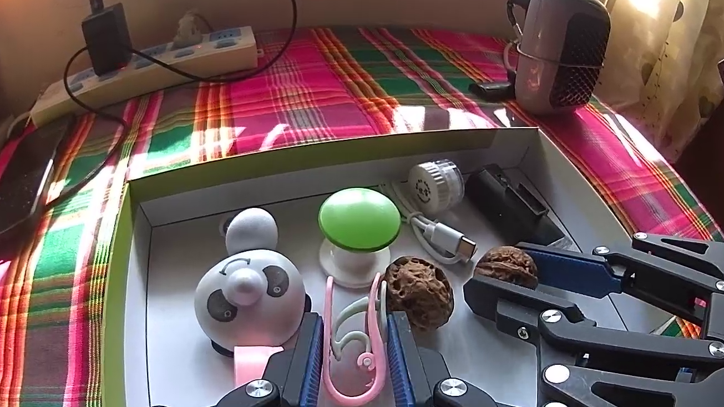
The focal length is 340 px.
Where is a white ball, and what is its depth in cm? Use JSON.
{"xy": [253, 227], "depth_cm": 13.9}
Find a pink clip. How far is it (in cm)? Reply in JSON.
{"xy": [373, 360], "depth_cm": 10.8}
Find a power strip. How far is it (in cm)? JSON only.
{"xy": [231, 50], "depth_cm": 27.0}
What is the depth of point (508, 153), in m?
0.20
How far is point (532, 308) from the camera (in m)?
0.11
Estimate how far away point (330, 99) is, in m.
0.26
